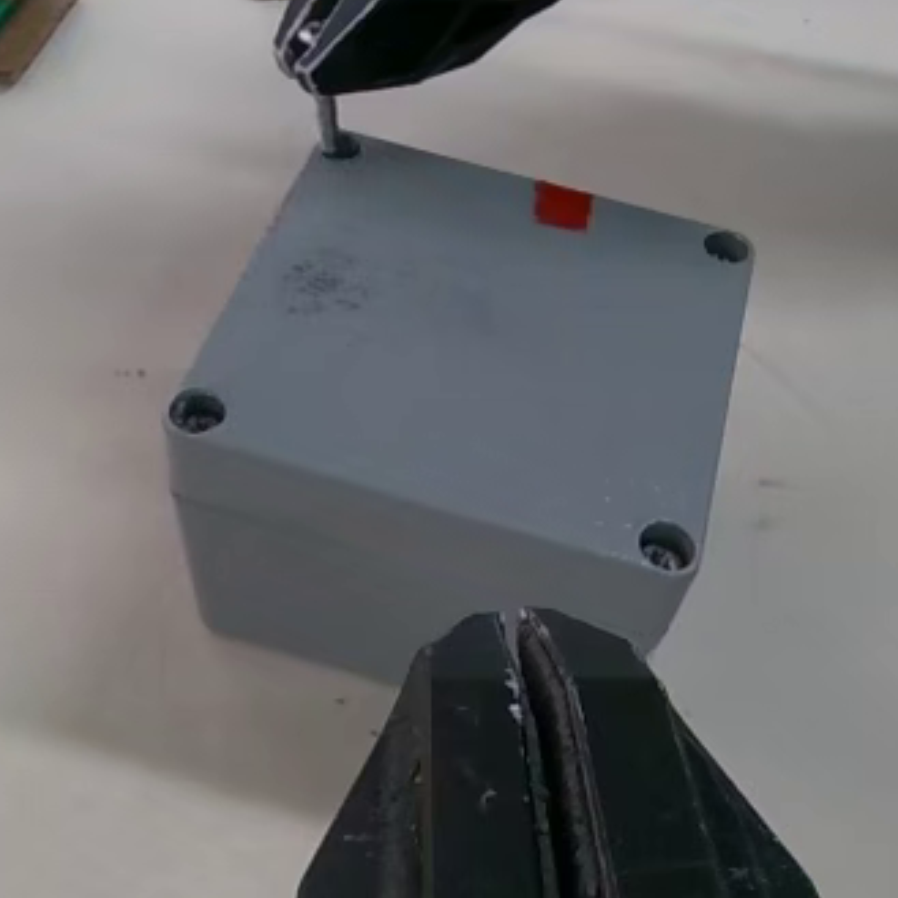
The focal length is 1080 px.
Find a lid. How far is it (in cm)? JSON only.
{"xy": [462, 348], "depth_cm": 15.6}
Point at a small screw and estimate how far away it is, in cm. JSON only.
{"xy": [331, 126], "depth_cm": 17.7}
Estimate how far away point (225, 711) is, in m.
0.184
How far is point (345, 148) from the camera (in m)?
0.178
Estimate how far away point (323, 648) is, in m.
0.183
